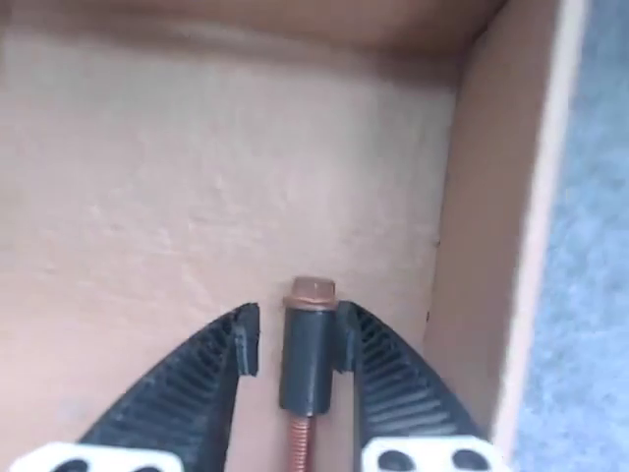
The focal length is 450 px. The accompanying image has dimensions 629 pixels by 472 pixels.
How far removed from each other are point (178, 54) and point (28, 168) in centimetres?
7.7

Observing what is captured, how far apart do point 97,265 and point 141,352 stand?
0.126ft

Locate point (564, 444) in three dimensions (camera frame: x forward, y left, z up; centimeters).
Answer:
(16.2, -9.3, -7.8)

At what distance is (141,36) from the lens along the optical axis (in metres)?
0.18

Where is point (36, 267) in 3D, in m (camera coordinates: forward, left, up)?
(0.180, 0.108, -0.016)

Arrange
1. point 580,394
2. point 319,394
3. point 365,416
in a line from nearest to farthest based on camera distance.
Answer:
1. point 365,416
2. point 319,394
3. point 580,394

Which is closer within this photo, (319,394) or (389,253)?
(319,394)

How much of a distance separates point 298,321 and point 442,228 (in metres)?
0.07

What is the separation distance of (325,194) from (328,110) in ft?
0.11

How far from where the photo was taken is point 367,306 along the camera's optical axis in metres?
0.17

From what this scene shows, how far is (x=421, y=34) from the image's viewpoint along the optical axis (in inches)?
5.96

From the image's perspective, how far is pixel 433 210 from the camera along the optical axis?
0.551 feet

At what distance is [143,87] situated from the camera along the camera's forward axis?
18.1cm

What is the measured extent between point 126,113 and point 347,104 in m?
0.09

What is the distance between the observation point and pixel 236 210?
17.4 cm

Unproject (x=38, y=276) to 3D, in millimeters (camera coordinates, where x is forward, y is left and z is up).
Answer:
(179, 107, -19)

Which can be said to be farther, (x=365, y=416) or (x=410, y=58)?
(x=410, y=58)

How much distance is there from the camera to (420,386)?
0.303ft

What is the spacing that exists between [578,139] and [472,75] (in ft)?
0.17

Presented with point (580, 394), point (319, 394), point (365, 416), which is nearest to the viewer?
point (365, 416)

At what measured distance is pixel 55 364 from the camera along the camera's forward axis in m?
0.17

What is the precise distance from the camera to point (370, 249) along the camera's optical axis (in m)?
0.17

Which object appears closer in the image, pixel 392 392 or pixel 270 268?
pixel 392 392
